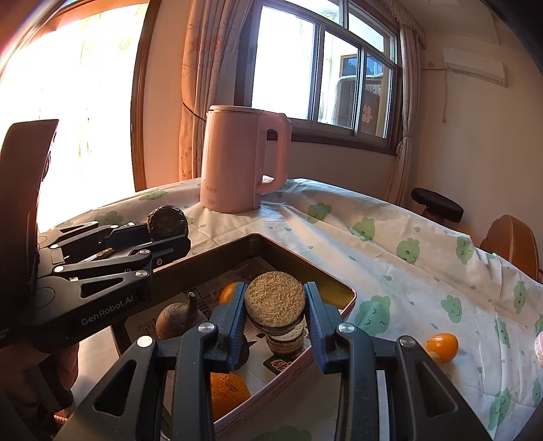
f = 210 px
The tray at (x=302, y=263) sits 0.225 metres from the camera.
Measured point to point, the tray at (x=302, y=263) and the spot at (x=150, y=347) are 0.182 metres apart.
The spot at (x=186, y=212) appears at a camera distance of 0.400 metres.
